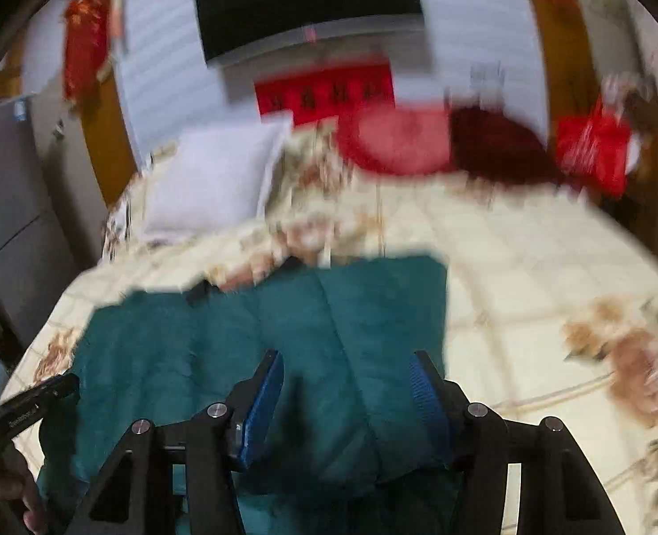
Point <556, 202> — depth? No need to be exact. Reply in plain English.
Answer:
Its depth is about 45 centimetres.
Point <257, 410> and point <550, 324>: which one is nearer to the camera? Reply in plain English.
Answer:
Point <257, 410> is in front.
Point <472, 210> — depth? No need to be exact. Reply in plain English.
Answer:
Maybe 46 centimetres.
